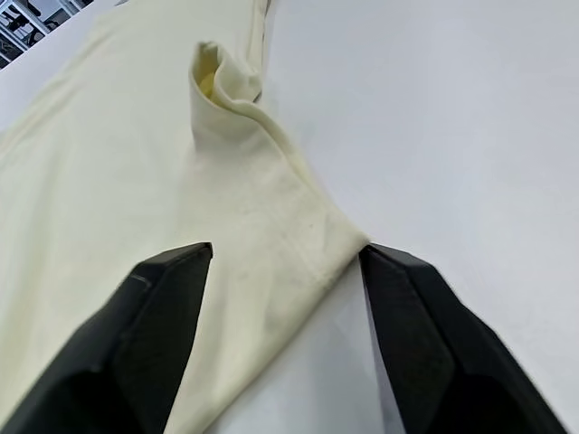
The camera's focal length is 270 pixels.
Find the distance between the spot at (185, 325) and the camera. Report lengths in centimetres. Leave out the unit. 8.3
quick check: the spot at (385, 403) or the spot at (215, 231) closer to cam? spot at (385, 403)
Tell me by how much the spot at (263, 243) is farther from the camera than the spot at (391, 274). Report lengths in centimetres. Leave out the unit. 4.1
